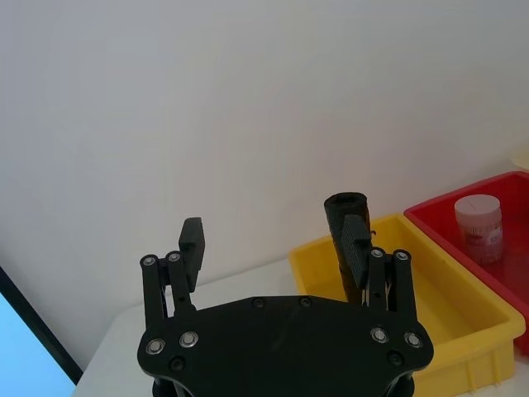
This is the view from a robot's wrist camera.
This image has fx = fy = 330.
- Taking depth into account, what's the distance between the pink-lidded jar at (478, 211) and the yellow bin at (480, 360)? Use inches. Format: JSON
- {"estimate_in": 7.8}
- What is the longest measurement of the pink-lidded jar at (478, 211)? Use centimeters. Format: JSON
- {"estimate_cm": 9.4}
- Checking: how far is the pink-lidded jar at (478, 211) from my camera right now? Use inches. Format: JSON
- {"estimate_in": 15.9}
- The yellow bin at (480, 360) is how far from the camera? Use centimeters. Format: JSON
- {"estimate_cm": 27.3}
